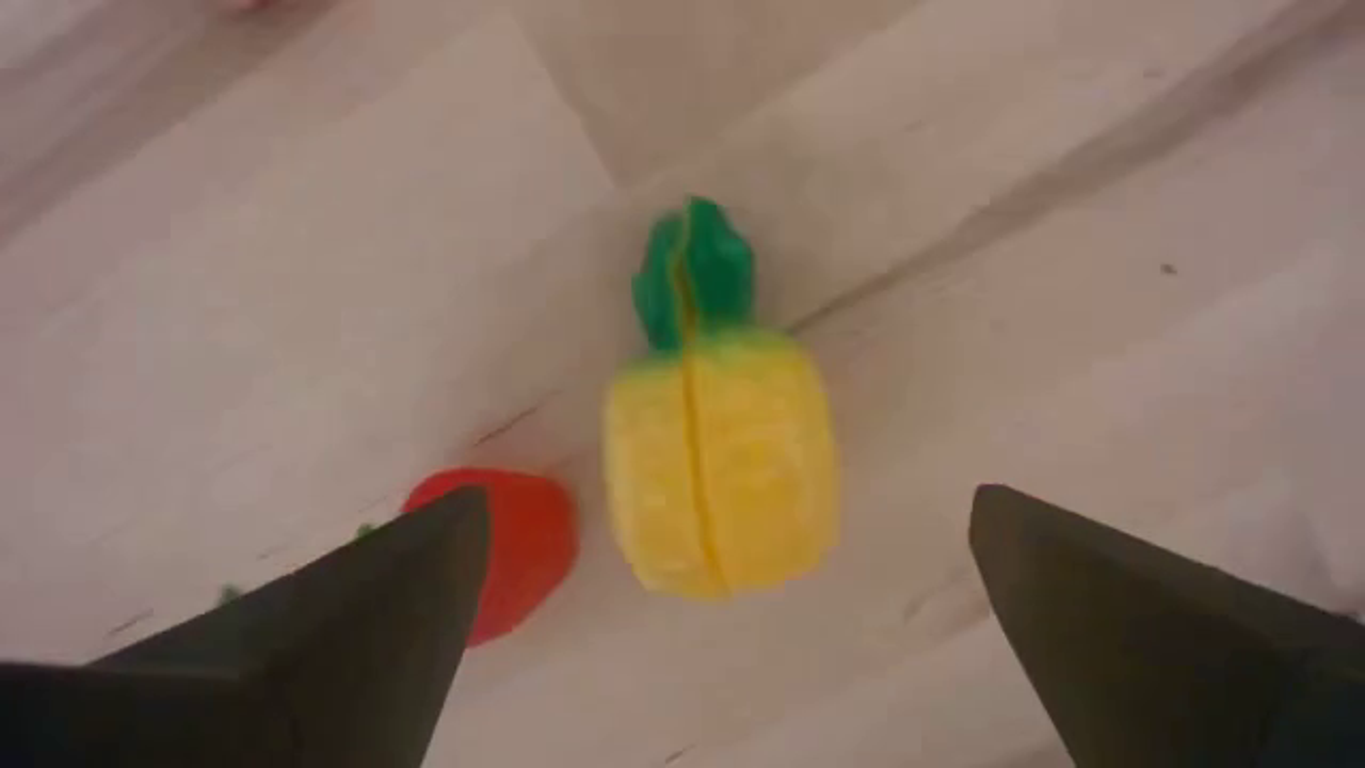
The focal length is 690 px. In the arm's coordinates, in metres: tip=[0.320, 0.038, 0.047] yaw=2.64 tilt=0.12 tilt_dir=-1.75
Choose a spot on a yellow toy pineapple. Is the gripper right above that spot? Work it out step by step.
Yellow toy pineapple: pixel (721, 491)
Going straight down, the gripper lands at: (737, 465)
Gap right in the image ≈ -0.003 m
Gap up in the image ≈ -0.005 m
Image right, in the arm's axes = (cos(yaw), sin(yaw)) = (cos(2.64), sin(2.64)) = (-0.877, 0.481)
Image up, in the arm's axes = (-sin(yaw), cos(yaw)) = (-0.481, -0.877)
Move = gap right × image right + gap up × image up = -0.003 × (-0.877, 0.481) + (-0.005) × (-0.481, -0.877) = (0.005, 0.003) m
Goal = tip + move = (0.320, 0.038) + (0.005, 0.003) = (0.325, 0.041) m
Length of the move = √(0.005² + 0.003²) = 0.006 m
Lined up (within 0.02 m)? 0.006 < 0.02, so yes
